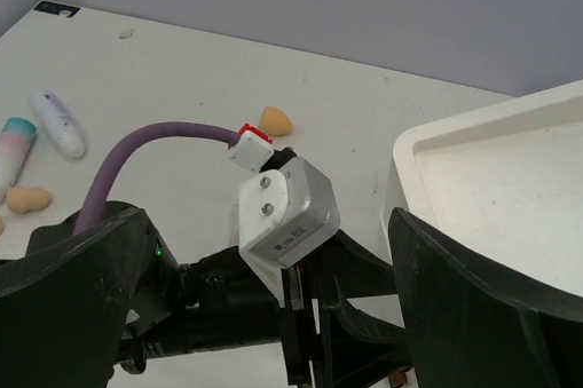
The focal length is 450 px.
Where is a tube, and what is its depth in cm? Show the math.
Position in the image: (57, 121)
Opposite edges: (47, 132), (73, 116)
Size in pixels = sqrt((73 - 47)^2 + (132 - 116)^2) = 31 px
Real size ≈ 4.6 cm
Distance from the camera = focal length * real size / size in pixels = 450 * 4.6 / 31 = 66.8 cm
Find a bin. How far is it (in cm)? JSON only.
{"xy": [561, 173], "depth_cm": 32.1}
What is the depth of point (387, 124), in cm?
67.7
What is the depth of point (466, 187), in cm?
32.6
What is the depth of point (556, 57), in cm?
61.2
